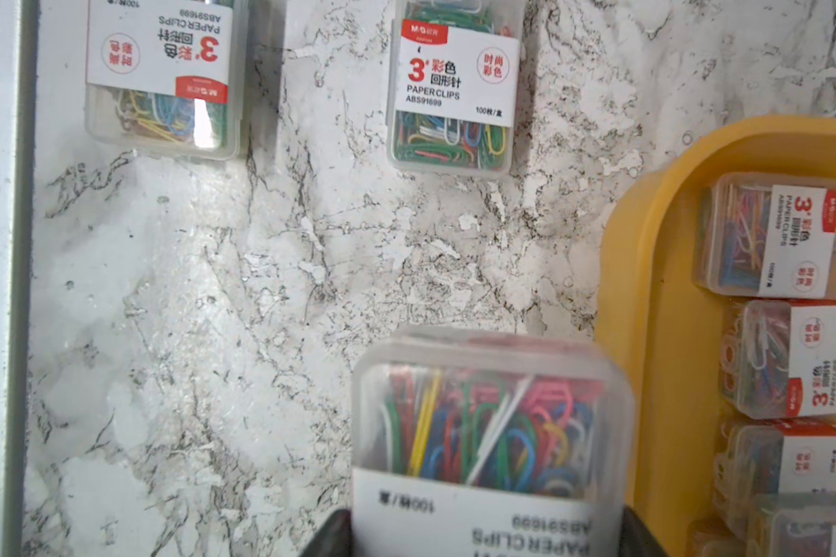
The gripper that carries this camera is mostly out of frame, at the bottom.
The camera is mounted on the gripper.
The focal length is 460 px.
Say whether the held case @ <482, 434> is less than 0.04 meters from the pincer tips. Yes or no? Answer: Yes.
